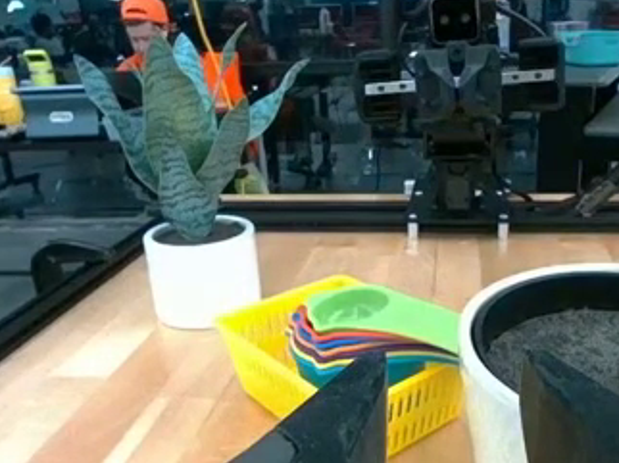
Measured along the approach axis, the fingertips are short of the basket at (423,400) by 22.0 centimeters.
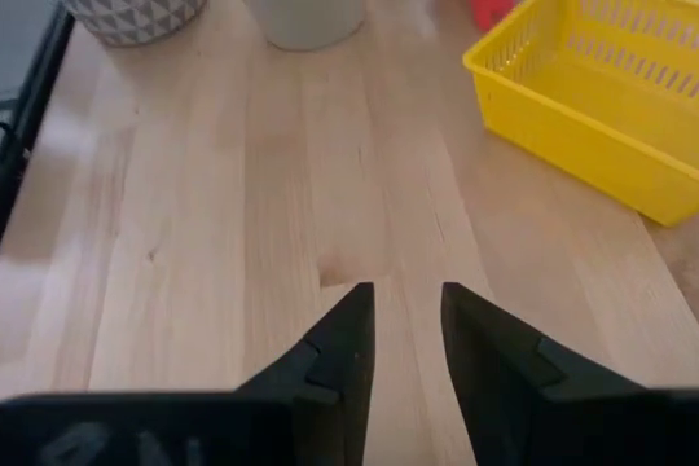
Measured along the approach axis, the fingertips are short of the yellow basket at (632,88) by 19.9 centimeters.
